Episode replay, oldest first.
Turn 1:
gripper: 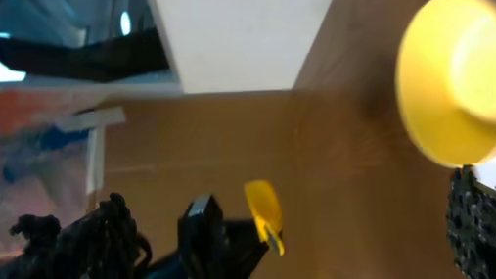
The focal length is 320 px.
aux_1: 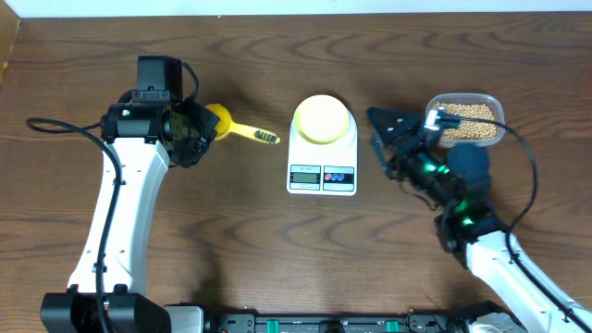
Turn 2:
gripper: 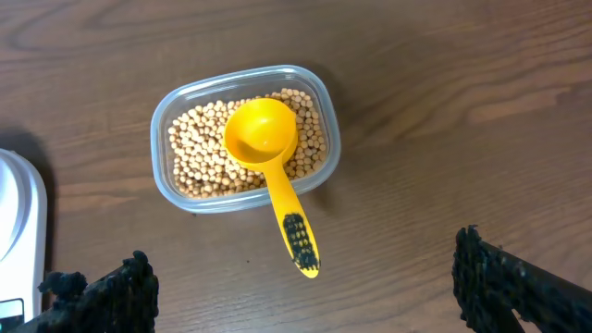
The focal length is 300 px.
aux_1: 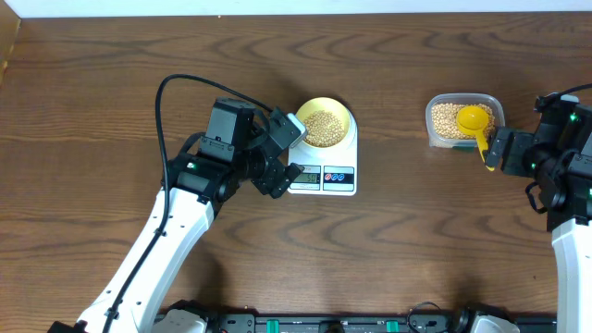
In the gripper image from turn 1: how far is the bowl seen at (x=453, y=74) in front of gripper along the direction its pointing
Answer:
7.0 inches.
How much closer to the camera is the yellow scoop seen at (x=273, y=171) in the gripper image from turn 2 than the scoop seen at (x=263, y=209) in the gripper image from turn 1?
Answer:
3.3 inches.
